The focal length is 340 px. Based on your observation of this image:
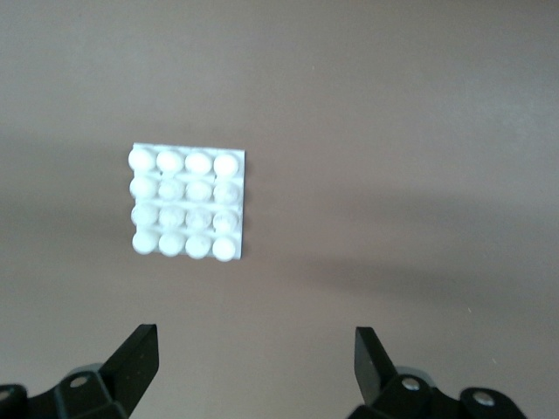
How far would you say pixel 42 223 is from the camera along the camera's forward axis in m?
0.42

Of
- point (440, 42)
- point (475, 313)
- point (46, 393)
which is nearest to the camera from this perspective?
point (46, 393)

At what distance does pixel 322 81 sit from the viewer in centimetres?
35.6

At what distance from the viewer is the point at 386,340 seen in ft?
1.38

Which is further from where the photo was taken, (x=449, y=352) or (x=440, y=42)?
(x=449, y=352)

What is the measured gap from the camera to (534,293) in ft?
1.29

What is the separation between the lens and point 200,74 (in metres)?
0.36

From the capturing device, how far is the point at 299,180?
0.38 metres

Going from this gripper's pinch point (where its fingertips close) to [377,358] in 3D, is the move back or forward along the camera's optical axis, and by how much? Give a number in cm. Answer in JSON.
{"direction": "back", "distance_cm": 4.4}

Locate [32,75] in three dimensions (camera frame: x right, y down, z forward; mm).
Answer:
(-279, -152, 375)

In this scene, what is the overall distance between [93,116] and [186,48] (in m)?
0.13

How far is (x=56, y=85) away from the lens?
1.233 feet

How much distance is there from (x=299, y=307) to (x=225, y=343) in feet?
0.36

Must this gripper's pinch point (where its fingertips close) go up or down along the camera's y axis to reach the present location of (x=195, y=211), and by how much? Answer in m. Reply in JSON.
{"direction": "up", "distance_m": 0.059}

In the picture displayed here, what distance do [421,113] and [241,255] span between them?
0.843ft

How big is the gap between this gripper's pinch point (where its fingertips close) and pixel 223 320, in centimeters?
28.6

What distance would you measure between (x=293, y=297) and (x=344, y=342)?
8.9 centimetres

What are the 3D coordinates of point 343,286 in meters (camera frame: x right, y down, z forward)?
(0.075, 0.092, 0.408)

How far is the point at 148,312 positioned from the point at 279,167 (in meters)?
0.26

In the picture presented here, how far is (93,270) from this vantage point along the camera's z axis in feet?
1.40

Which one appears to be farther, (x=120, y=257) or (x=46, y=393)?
(x=120, y=257)

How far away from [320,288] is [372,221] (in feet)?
0.34

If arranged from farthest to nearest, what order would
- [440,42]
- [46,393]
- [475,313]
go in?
[475,313] > [440,42] > [46,393]

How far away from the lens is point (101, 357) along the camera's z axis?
1.498 ft

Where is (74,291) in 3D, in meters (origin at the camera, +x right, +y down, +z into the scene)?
(-0.269, 0.104, 0.435)

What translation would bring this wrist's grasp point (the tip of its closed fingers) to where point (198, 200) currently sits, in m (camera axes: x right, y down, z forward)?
(-0.082, -0.072, 0.213)
